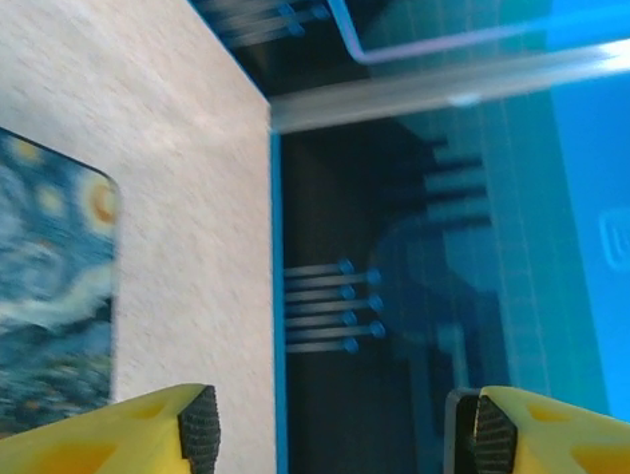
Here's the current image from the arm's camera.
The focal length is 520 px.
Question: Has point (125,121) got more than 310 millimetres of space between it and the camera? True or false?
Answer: true

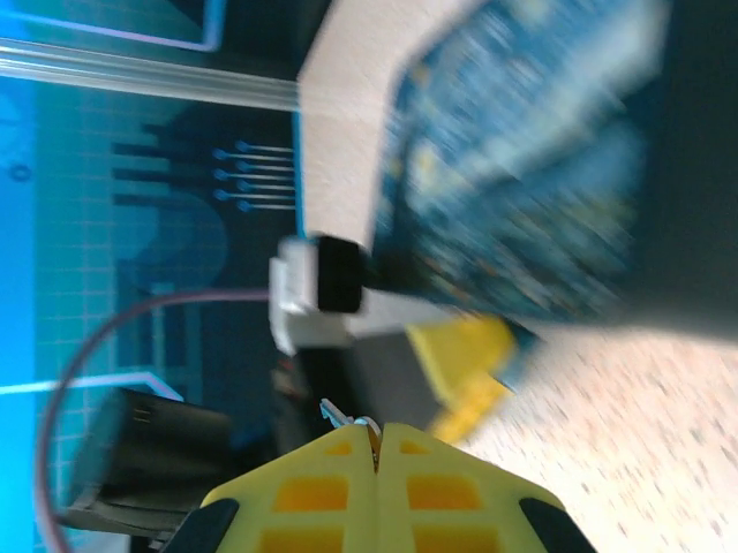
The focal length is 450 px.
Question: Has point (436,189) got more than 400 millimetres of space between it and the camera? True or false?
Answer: false

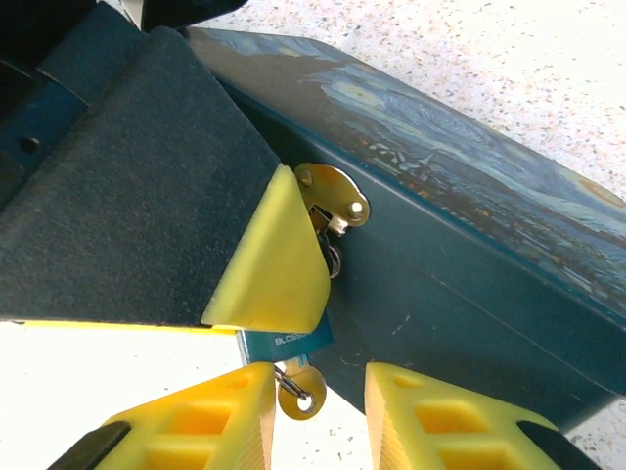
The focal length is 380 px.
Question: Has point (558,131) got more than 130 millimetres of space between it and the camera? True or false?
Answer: true

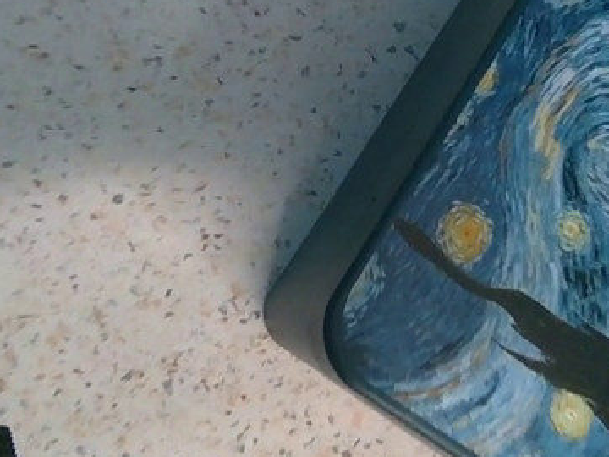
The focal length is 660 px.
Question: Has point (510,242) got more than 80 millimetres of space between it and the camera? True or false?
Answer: true

